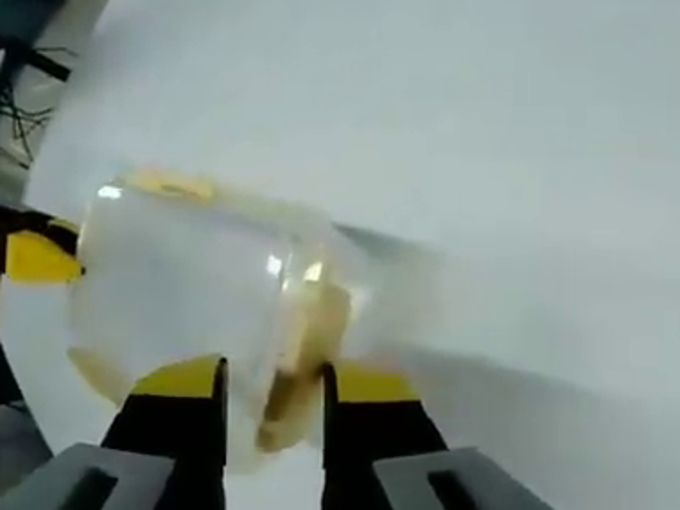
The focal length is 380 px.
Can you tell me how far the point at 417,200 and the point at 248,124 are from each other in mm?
139

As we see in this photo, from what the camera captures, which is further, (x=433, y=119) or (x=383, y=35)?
(x=383, y=35)

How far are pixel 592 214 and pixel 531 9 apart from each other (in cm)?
12.3

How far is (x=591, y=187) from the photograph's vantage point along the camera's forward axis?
148 mm

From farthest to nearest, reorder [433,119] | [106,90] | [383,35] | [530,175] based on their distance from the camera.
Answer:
[106,90], [383,35], [433,119], [530,175]

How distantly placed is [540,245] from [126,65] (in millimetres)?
492

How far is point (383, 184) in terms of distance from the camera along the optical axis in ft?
0.652

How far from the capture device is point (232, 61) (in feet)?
0.914

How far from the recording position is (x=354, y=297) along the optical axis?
195 millimetres

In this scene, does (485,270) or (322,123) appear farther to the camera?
(322,123)

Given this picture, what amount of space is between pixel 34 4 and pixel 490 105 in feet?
19.032

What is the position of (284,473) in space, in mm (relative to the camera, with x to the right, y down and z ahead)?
(-25, 126, 191)

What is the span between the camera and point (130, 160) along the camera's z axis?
1.068 ft

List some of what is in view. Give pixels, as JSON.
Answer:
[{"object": "yellow latch", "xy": [298, 410]}, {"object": "container", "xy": [200, 281]}]

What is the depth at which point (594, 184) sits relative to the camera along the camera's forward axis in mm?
147

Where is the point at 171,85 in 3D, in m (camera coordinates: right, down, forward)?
(-0.162, -0.165, 0.318)

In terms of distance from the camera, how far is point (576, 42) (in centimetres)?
15.5

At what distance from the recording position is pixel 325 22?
0.785ft
